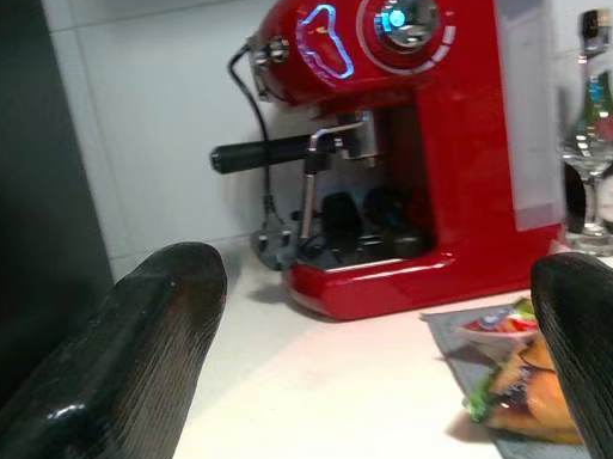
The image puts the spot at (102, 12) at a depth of 59.0 cm.
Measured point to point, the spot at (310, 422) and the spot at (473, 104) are 26.5 cm apart.
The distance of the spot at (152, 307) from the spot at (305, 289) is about 36.5 cm.
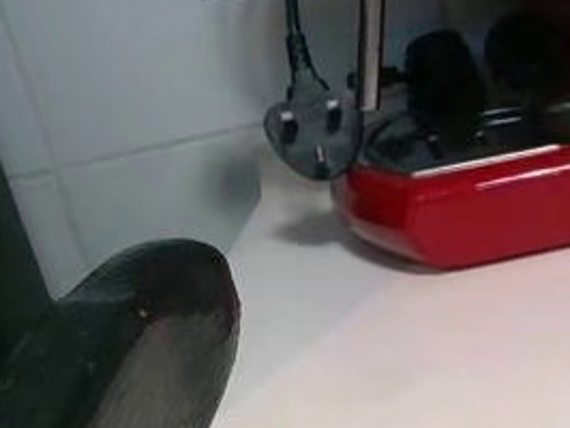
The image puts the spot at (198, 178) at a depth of 63.2 cm.
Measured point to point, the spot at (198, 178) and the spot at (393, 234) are 27.3 cm apart.
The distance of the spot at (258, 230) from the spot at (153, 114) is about 15.4 cm.
